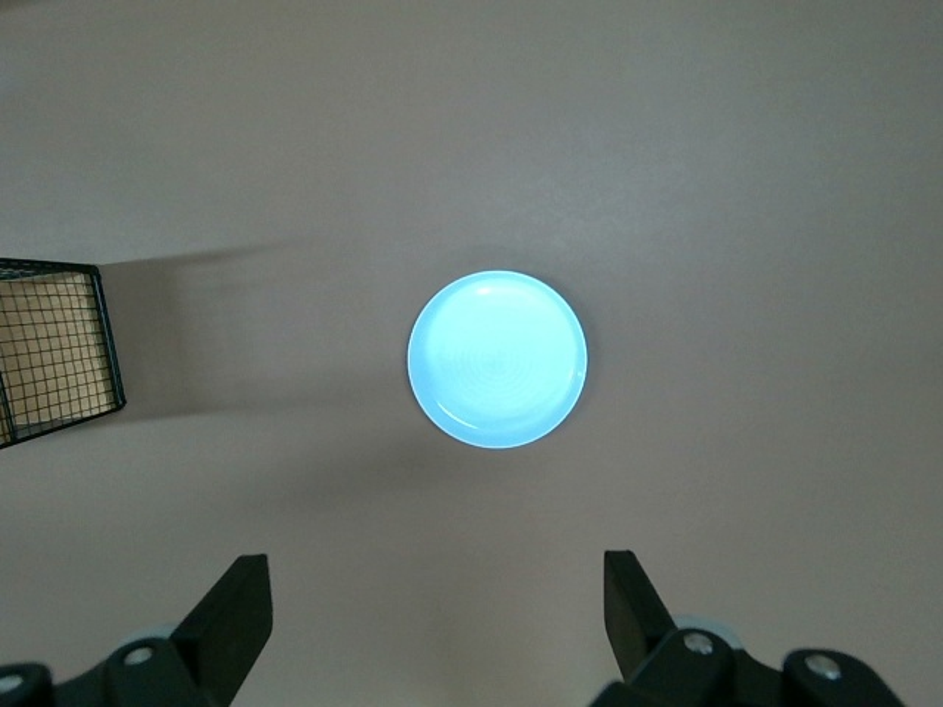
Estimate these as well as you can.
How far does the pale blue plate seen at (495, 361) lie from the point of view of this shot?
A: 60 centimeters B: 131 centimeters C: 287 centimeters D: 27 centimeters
A
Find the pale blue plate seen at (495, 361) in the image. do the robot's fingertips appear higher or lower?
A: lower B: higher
A
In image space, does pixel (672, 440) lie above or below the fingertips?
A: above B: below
A
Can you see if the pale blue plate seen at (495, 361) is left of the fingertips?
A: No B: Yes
A
